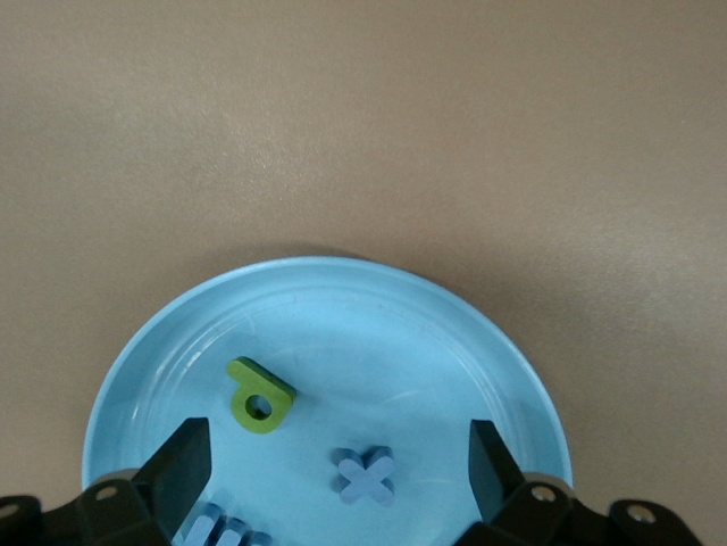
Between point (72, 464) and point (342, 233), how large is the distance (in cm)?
17.2

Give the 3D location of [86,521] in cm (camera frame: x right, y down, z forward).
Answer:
(-6.1, 5.3, 9.4)

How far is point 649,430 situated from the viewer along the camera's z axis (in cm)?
19.8

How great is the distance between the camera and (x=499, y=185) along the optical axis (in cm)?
18.5

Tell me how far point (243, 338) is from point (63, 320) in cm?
8.7

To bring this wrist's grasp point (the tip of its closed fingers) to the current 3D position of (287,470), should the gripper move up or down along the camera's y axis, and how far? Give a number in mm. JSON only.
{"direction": "down", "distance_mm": 26}

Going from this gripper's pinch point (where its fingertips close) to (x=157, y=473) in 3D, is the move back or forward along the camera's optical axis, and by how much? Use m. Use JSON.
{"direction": "back", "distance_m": 0.048}

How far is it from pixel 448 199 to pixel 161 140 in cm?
12.5

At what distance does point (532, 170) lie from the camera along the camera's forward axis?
184 mm

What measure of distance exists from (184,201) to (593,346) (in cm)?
19.0

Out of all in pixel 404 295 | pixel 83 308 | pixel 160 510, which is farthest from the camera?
pixel 83 308

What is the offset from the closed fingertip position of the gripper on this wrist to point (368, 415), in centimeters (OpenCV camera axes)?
(1.1, -0.1, 3.2)

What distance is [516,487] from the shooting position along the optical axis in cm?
11.2

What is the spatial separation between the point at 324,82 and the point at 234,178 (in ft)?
0.181

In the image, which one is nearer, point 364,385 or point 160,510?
point 160,510

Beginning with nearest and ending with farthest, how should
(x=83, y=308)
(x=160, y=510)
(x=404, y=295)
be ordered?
(x=160, y=510), (x=404, y=295), (x=83, y=308)

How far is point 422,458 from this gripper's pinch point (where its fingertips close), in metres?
0.052

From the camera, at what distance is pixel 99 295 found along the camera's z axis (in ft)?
0.651

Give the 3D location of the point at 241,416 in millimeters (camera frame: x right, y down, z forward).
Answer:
(-54, 60, 189)

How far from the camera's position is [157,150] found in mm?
188

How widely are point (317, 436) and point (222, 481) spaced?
0.166ft

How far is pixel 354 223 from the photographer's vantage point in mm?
189

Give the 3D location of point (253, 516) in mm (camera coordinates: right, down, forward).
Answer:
(-53, 112, 205)

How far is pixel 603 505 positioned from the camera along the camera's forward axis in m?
0.203

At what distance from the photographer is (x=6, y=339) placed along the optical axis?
20.3 cm
